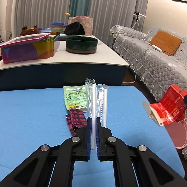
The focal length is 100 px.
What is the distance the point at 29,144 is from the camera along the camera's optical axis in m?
0.181

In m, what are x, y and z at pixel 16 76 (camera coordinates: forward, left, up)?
(0.285, 0.287, 0.065)

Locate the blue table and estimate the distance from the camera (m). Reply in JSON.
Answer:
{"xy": [13, 119], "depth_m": 0.220}

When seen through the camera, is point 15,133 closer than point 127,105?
Yes

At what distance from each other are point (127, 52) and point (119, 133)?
1.210m

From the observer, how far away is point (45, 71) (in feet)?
1.011

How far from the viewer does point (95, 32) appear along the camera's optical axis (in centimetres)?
182.6

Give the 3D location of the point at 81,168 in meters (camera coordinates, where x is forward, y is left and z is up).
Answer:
(0.168, 0.026, -0.161)

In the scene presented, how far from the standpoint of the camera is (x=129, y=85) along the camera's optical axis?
101.8cm

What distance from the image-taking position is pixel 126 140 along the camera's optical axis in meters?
0.234

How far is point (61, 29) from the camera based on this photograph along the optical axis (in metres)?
0.641

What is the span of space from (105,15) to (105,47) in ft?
5.688

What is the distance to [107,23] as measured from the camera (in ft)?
5.620

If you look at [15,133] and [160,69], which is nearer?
[15,133]

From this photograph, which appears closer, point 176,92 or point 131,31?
point 176,92

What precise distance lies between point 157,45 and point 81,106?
1.518 metres

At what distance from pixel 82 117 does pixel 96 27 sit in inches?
82.03

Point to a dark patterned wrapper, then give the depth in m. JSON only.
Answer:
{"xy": [77, 119], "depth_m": 0.248}

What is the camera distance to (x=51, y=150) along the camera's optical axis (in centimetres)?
6.1
